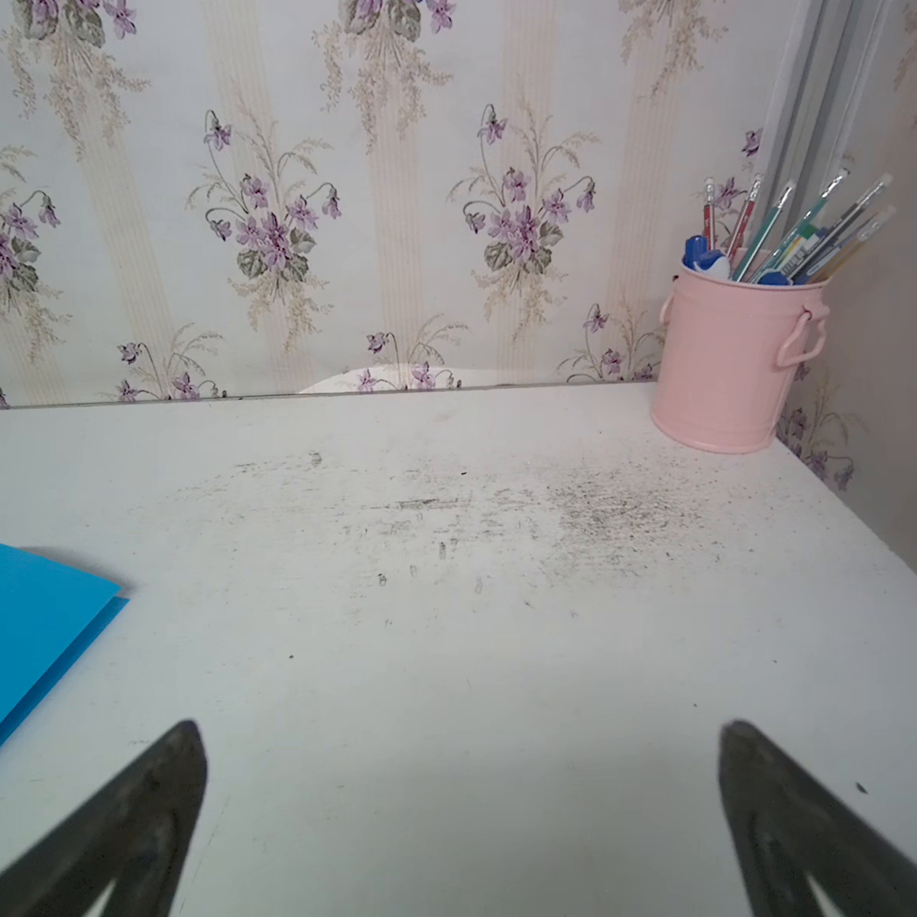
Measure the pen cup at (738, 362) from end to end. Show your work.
Real size ≈ 11.7 cm
Edge pixels: (730, 452), (747, 283)
Size in pixels = √((747 - 730)² + (452 - 283)²) = 170 px
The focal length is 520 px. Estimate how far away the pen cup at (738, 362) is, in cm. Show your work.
Depth = focal length × real size / size in pixels = 520 × 11.7 / 170 = 35.8 cm
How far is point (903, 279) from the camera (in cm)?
34.6
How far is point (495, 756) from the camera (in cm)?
21.3
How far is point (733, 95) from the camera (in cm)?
43.5
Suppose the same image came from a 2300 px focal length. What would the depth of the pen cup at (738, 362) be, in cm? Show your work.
Depth = focal length × real size / size in pixels = 2300 × 11.7 / 170 = 158.3 cm
